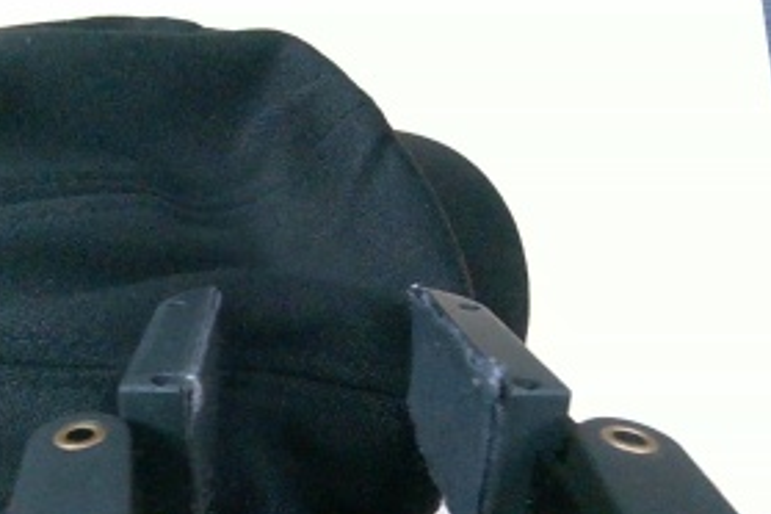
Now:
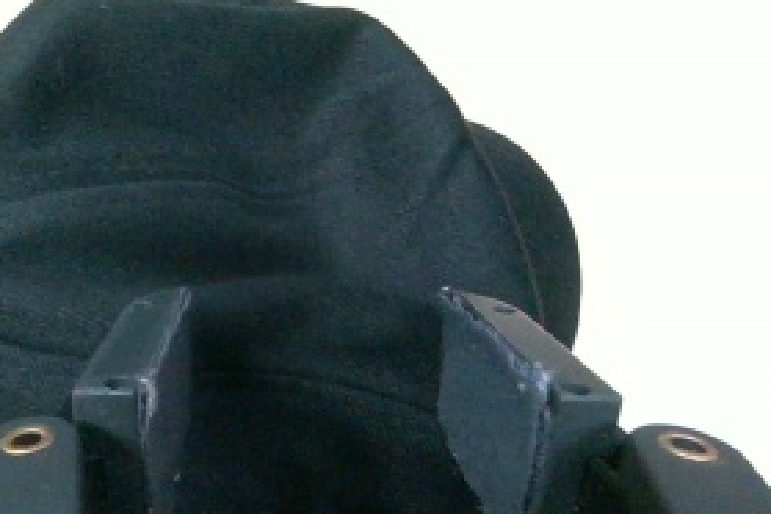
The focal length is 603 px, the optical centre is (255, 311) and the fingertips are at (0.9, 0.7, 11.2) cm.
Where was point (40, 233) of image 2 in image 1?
out of view
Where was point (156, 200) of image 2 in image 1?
[86, 213]
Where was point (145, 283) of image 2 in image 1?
[77, 291]
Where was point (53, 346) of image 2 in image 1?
out of view
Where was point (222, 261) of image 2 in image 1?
[155, 268]
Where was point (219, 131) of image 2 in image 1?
[151, 149]
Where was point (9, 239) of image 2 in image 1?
out of view
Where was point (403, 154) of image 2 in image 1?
[330, 156]
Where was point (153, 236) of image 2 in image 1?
[84, 247]
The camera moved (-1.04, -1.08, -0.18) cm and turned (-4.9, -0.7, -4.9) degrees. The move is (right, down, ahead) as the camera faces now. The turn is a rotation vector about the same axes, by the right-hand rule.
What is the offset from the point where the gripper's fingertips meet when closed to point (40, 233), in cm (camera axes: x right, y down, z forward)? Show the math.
Match in image 1: out of view, so can't triangulate
Estimated depth ≈ 11.3 cm
Right of the camera = (x − centre x) × depth ÷ focal length = (40 − 255) × 11.3 ÷ 603 = -4.0 cm
Down from the camera = (y − centre y) × depth ÷ focal length = (233 − 311) × 11.3 ÷ 603 = -1.5 cm
Offset = (right, down, depth) − fingertips = (-4.0, -1.5, 11.3) − (0.9, 0.7, 11.2) = (-4.9, -2.2, 0.1) cm
Would closing now pinch that exact spot? no
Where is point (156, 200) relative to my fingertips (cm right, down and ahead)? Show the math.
Match in image 1: (86, 213)
Lens distortion: small
Corrected for the turn = (86, 213) rotated by (4.9, 0.7, 4.9) degrees = (102, 146)
Shift in x = 102 − 156 = -54 px
Pixels from centre = 102 − 255 = -153 px
Depth = (focal length × move right − pixels from centre × move ahead) ÷ shift = (603 × (-1.04) − (-153) × (-0.18)) ÷ (-54) = (-627.12 − 27.54) ÷ (-54) = -654.66 ÷ (-54) = 12.1 cm
Right of the camera = (x − centre x) × depth ÷ focal length = (156 − 255) × 12.1 ÷ 603 = -2.0 cm
Down from the camera = (y − centre y) × depth ÷ focal length = (200 − 311) × 12.1 ÷ 603 = -2.2 cm
Offset = (right, down, depth) − fingertips = (-2.0, -2.2, 12.1) − (0.9, 0.7, 11.2) = (-2.9, -2.9, 0.9) cm
Would closing now pinch that exact spot? no
